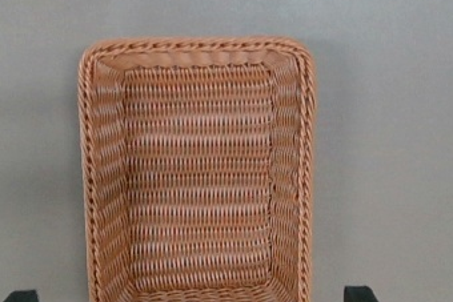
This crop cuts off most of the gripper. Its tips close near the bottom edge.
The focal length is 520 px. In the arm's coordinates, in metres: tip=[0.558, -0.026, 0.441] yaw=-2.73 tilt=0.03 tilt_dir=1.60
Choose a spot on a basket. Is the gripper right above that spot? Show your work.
Basket: at (199, 124)
Spot straight below the gripper: (217, 108)
Offset right in the image ≈ -0.021 m
Offset up in the image ≈ -0.019 m
Image right, in the arm's axes = (cos(yaw), sin(yaw)) = (cos(-2.73), sin(-2.73)) = (-0.916, -0.400)
Image up, in the arm's axes = (-sin(yaw), cos(yaw)) = (0.400, -0.916)
Move = offset right * image right + offset up * image up = -0.021 * (-0.916, -0.400) + (-0.019) * (0.400, -0.916) = (0.012, 0.026) m
Goal = tip + move = (0.558, -0.026) + (0.012, 0.026) = (0.570, 0.000) m
Length of the move = sqrt(0.012^2 + 0.026^2) = 0.029 m
Lined up (within 0.02 m)? 0.029 >= 0.02, so no
